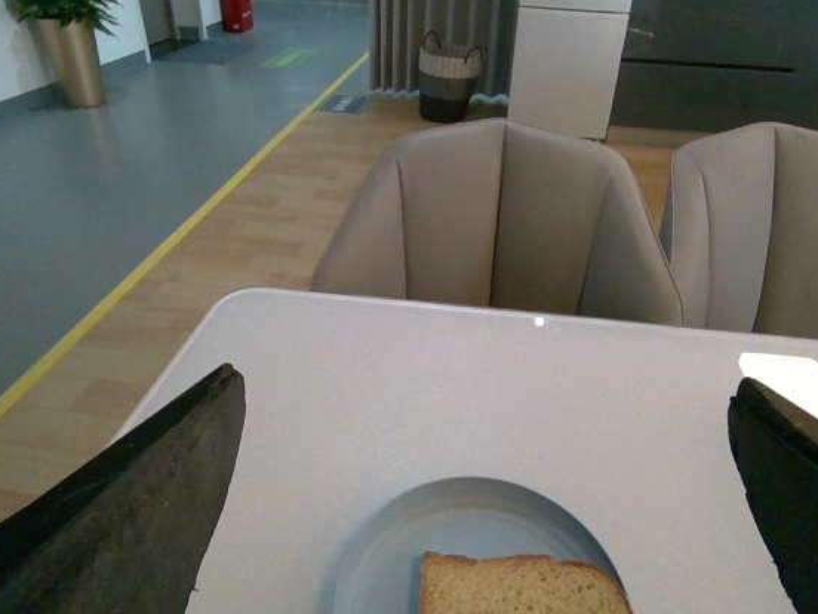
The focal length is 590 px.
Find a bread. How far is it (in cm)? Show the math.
Position in the image: (522, 588)
Endpoints: (421, 582), (615, 582)
Span in the image = 615 − 421 = 194 px
True span ≈ 13.1 cm
Depth = focal length × true span / span in the image = 590 × 13.1 / 194 = 39.8 cm
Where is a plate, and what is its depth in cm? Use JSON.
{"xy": [402, 548], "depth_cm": 44.9}
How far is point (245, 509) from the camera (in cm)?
48.6
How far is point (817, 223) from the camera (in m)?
0.80
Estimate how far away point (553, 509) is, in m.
0.46
